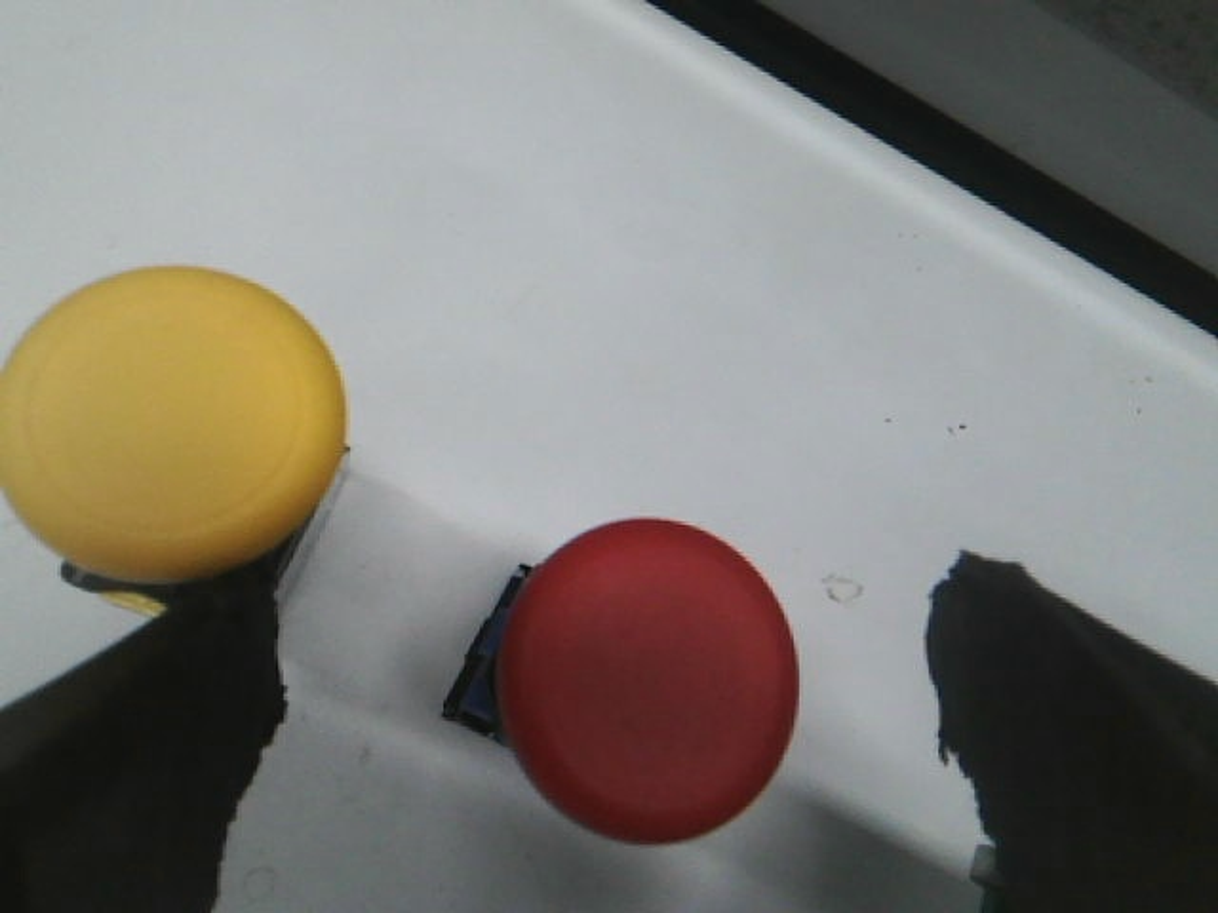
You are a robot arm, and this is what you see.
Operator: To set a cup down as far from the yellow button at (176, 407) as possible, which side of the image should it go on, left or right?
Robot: Right
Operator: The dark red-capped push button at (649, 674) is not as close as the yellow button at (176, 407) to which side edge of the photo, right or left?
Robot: Left
